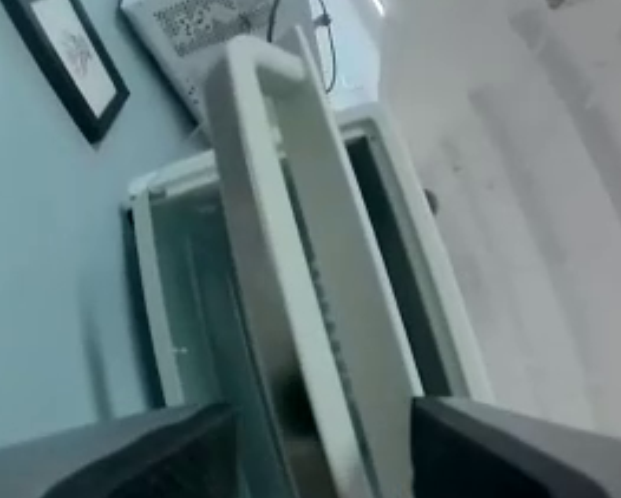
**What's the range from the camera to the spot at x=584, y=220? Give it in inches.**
126.9 in.

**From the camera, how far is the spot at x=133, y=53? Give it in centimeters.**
42.2 cm.

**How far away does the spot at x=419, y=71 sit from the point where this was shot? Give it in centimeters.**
393.0 cm.

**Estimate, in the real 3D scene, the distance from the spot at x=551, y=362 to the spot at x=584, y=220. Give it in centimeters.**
236.9 cm.

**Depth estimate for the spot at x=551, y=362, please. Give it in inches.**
175.3 in.

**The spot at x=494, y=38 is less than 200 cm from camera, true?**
No.

